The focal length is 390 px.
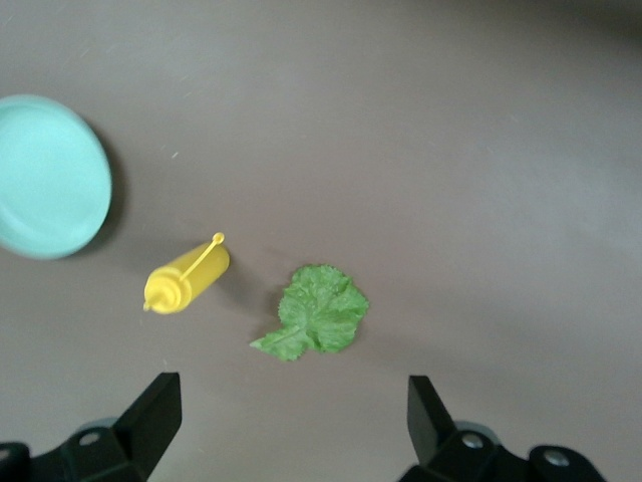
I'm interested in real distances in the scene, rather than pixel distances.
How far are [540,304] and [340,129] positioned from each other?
0.35 m

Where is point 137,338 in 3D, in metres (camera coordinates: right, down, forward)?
(-0.268, 0.139, 0.558)

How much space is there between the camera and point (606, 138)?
47.0 cm

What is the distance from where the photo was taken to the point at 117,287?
544 millimetres

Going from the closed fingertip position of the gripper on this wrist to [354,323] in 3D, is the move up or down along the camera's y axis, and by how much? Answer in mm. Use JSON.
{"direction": "down", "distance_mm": 49}

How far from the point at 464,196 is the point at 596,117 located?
0.18m

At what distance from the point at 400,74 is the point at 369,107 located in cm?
5.3

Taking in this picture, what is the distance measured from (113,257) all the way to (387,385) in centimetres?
42.3

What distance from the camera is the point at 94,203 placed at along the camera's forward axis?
1.686 ft

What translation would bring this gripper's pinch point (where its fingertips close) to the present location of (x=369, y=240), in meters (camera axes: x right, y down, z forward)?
(0.071, -0.063, 0.347)

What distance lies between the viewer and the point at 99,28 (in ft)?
1.56

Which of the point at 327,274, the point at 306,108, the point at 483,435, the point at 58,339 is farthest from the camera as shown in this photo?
the point at 58,339

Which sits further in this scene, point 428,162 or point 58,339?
point 58,339

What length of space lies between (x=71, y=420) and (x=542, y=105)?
79.5 cm

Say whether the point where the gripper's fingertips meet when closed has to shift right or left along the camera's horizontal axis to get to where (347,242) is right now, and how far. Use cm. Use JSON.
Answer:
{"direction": "right", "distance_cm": 4.3}

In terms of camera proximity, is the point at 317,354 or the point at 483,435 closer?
the point at 483,435

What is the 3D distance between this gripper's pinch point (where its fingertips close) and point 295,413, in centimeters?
44.6

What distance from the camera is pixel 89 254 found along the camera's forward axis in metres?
0.54

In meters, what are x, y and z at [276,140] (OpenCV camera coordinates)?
(-0.060, -0.130, 0.492)

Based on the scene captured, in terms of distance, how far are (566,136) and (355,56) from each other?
0.28 m

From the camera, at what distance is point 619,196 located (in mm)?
482

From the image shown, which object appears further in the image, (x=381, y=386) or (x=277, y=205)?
(x=381, y=386)

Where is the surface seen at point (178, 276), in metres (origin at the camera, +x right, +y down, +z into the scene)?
(-0.146, 0.034, 0.389)

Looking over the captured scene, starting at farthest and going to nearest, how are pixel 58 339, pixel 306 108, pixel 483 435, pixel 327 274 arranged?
pixel 58 339, pixel 327 274, pixel 306 108, pixel 483 435

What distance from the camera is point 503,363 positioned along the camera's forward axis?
0.53 meters

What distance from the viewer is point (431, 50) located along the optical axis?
1.514ft

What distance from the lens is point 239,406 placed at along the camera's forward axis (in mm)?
569
